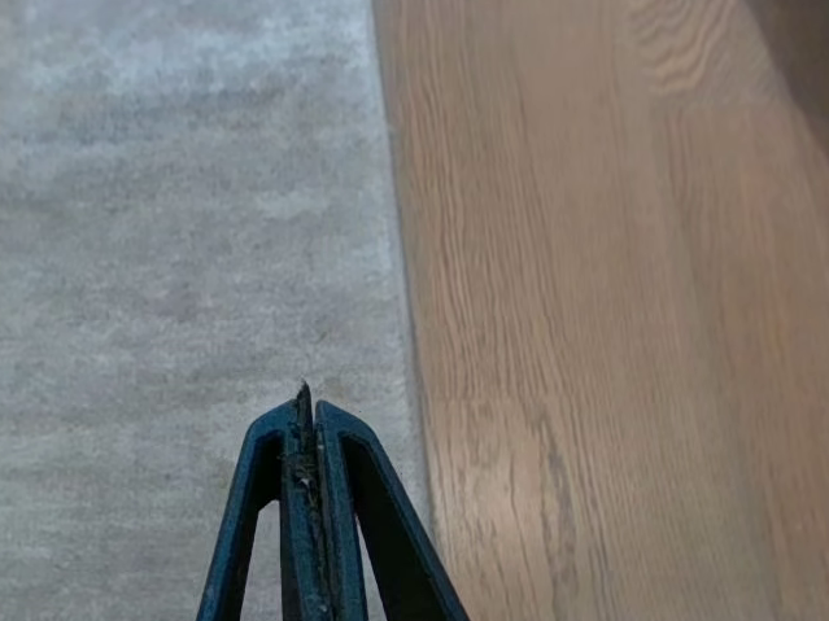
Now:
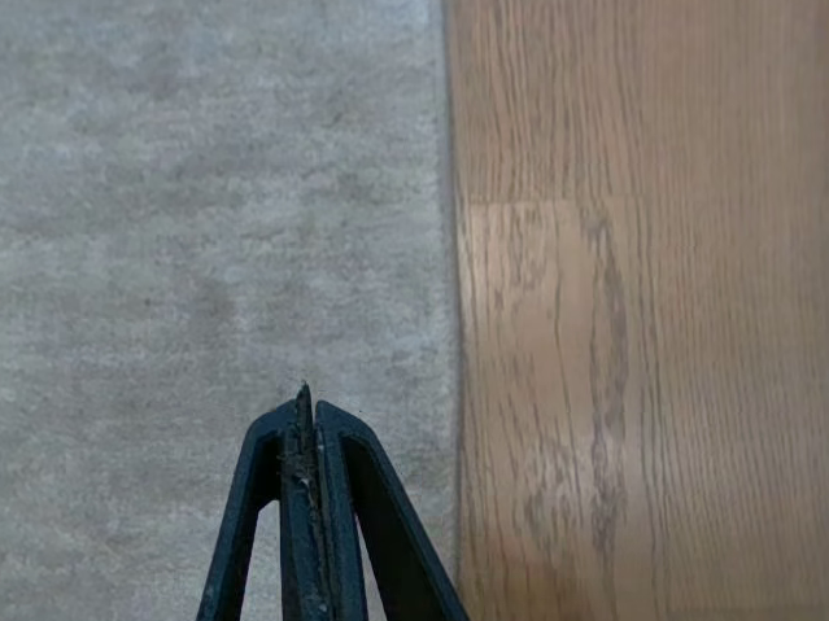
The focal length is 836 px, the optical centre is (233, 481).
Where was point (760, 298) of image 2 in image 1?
[681, 475]
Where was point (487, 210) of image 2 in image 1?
[447, 405]
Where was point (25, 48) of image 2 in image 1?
[77, 285]
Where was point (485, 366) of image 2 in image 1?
[454, 530]
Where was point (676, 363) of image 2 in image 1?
[617, 528]
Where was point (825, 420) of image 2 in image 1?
[752, 576]
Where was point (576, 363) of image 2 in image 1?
[531, 528]
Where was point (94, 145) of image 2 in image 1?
[128, 355]
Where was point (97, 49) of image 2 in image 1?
[134, 286]
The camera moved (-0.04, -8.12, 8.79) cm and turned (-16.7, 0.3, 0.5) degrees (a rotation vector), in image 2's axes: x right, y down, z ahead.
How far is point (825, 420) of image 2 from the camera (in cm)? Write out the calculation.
Match in image 1: (752, 576)
Lens distortion: too large to triangulate
Depth by eye ≈ 59.4 cm
